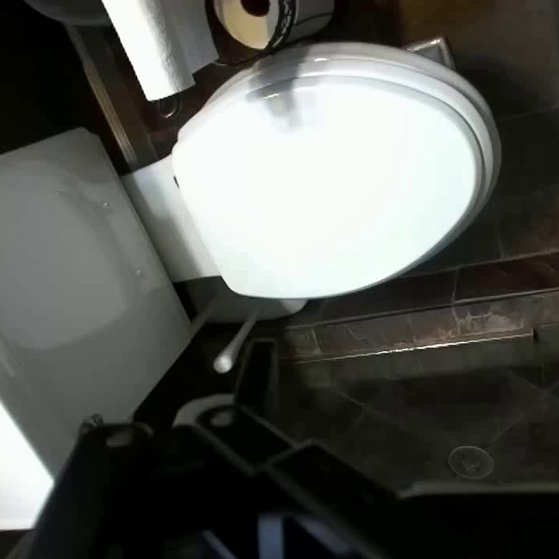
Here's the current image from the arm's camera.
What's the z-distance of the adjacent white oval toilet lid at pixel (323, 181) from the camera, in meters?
Its depth is about 0.834 m.
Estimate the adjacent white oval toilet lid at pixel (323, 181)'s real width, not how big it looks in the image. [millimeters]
Roughly 447 mm.
